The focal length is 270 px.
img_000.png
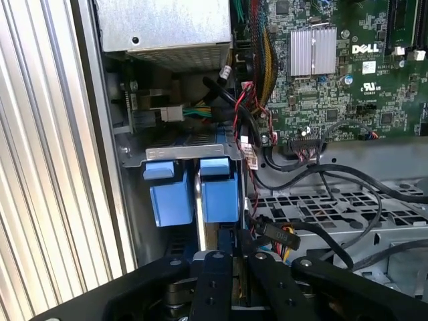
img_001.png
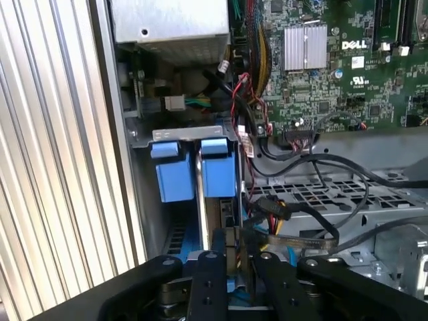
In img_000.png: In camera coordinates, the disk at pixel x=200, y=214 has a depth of 17.0 cm.
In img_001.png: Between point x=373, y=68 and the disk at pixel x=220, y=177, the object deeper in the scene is point x=373, y=68.
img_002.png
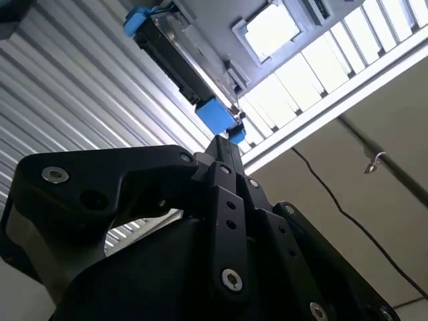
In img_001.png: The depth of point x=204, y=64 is 28.1 cm.
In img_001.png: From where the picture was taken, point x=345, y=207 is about 25.2 cm away.
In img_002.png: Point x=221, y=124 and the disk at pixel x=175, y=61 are 5.7 cm apart.
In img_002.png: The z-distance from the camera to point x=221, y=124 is 20.6 cm.
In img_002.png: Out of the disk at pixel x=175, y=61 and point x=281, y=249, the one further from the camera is the disk at pixel x=175, y=61.
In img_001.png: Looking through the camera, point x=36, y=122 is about 32.8 cm away.
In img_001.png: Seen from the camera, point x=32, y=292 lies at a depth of 39.4 cm.
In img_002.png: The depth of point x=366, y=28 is 30.9 cm.
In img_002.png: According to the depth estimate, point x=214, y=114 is 20.2 cm from the camera.
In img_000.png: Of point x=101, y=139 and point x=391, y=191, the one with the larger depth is point x=391, y=191.
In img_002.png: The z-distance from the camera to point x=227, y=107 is 20.3 cm.
